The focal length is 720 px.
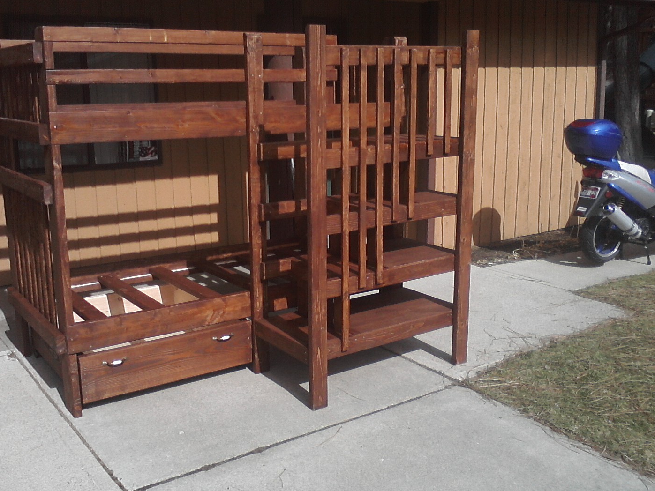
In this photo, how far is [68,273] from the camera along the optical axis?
3520 millimetres

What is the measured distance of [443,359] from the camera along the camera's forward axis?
14.4ft

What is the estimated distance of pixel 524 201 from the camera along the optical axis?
7.62 m

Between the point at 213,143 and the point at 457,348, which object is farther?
the point at 213,143

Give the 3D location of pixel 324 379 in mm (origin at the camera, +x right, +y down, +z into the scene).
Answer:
(-17, 688, 3675)

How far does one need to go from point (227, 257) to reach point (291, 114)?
1.53 meters

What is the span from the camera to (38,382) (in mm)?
3990

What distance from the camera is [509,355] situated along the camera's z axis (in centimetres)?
439

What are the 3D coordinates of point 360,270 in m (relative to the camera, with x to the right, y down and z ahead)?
(0.17, 0.13, 3.75)

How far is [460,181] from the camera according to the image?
4053 mm

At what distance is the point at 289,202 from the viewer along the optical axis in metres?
3.86

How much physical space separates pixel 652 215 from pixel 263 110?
14.2ft

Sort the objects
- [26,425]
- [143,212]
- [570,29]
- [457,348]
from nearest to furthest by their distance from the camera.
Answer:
1. [26,425]
2. [457,348]
3. [143,212]
4. [570,29]

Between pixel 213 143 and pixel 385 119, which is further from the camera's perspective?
pixel 213 143

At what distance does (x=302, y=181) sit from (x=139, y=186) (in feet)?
7.42

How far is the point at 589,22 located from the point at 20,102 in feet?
20.6

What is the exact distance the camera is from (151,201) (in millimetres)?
6128

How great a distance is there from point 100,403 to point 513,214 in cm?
505

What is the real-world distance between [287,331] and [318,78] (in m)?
1.38

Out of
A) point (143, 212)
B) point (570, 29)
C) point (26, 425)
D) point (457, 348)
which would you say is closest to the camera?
point (26, 425)

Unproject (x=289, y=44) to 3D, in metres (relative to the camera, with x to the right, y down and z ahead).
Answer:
(-0.21, -1.09, 3.85)

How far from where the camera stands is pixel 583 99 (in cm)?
796

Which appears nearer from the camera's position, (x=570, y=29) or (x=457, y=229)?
(x=457, y=229)
